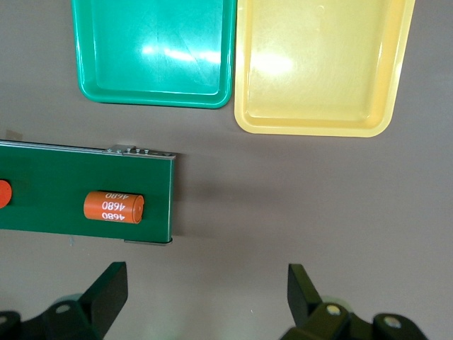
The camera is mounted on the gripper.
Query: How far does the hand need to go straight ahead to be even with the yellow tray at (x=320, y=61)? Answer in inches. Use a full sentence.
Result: Looking down the gripper's axis, the fingertips are behind the yellow tray at (x=320, y=61) by 12.5 inches.
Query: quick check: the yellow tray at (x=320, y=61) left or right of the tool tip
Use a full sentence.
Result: Relative to my fingers, the yellow tray at (x=320, y=61) is on my right.
